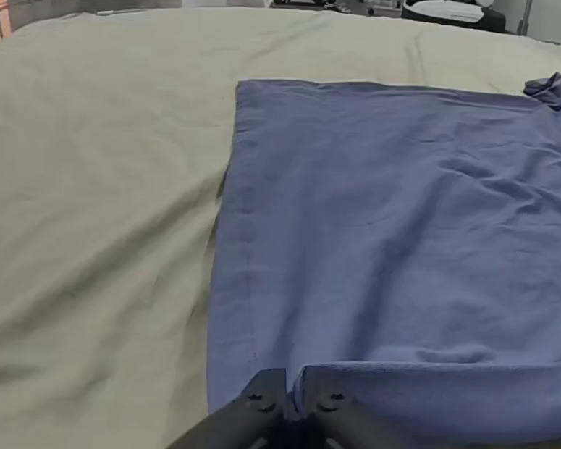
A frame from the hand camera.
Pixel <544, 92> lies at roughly 52.0 centimetres from the camera.
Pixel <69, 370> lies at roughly 19.4 centimetres from the camera.
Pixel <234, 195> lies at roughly 31.2 centimetres from the camera.
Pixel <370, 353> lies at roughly 20.4 centimetres from the camera.
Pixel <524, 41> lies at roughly 98.1 centimetres from the camera.
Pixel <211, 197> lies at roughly 31.2 centimetres from the camera.
